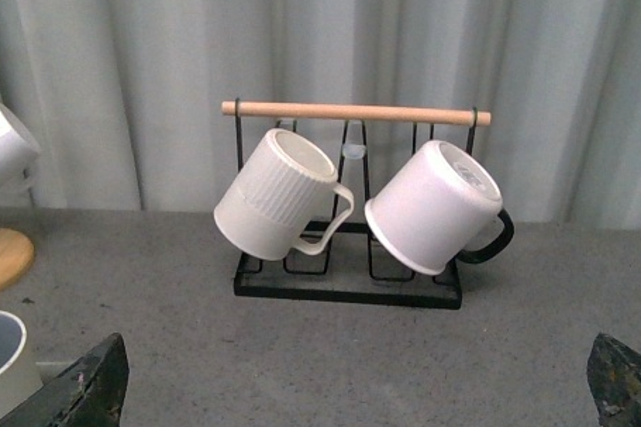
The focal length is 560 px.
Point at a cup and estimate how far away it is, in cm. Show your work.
Pixel: (264, 214)
Opposite edges: (252, 254), (323, 152)
Apparent span = sqrt((323 - 252)**2 + (254 - 152)**2) = 124 px
Real span ~ 11.3 cm
Depth = focal length * real span / apparent span = 560 * 11.3 / 124 = 51.0 cm
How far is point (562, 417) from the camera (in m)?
0.430
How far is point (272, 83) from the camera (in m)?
0.638
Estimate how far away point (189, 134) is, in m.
0.658
